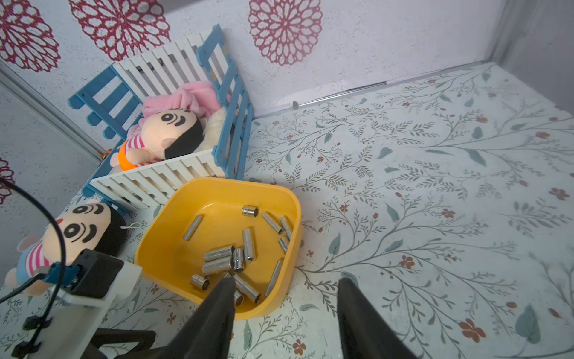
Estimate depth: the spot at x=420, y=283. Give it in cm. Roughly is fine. The spot at x=420, y=283 sits about 24 cm away.
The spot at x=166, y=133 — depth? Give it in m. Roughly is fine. Close to 0.38 m.
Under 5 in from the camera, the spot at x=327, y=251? no
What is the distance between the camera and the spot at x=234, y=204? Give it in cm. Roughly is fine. 38 cm from the camera.
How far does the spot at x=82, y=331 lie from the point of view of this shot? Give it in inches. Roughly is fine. Its depth is about 7 in.
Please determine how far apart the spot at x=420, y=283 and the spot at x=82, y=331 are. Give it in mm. Around 351 mm.
